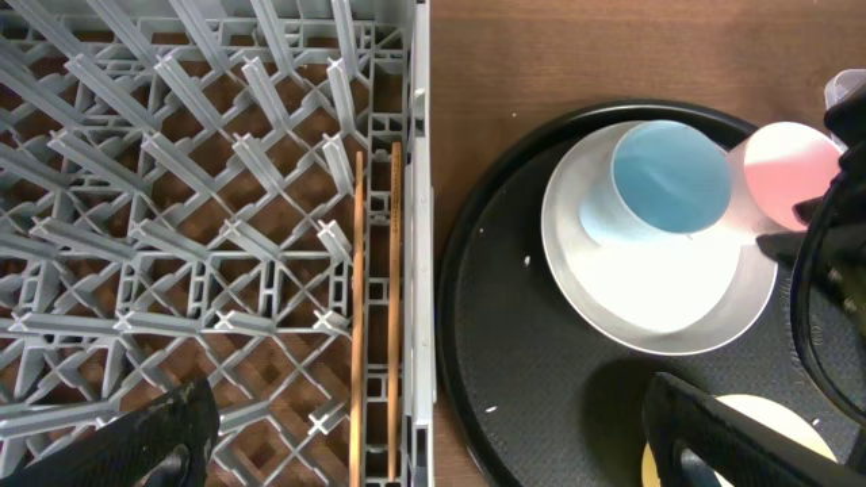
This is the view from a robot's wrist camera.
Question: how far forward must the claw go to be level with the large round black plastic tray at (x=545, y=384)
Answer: approximately 17.5 centimetres

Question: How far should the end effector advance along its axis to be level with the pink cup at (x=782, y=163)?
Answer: approximately 20.6 centimetres

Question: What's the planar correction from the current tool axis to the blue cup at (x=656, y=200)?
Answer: 14.7 centimetres to the right, 2.9 centimetres down

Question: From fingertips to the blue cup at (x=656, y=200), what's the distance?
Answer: approximately 25.0 centimetres

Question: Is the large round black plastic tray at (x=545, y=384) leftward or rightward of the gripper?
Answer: right

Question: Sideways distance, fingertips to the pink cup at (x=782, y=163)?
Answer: 22.6 centimetres to the right

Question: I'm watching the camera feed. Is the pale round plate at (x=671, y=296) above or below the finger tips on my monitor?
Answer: above

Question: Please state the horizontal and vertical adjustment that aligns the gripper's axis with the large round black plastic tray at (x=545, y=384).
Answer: 8.3 centimetres to the right, 16.4 centimetres down

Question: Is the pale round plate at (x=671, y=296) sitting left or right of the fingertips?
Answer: right

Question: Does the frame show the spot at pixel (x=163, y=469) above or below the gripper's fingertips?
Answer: below

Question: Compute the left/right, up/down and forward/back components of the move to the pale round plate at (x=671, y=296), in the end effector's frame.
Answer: 18.7 centimetres to the right, 11.7 centimetres down, 22.1 centimetres forward

